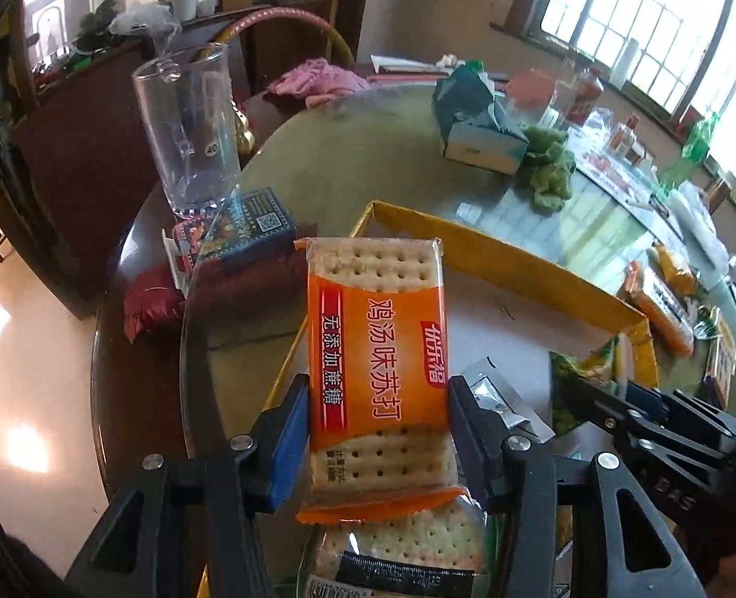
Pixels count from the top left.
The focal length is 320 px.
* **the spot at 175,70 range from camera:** 6 inches.
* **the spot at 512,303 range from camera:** 8 inches.
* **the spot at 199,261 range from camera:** 8 inches.
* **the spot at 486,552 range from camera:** 4 inches.
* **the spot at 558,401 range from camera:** 6 inches.
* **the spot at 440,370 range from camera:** 4 inches.
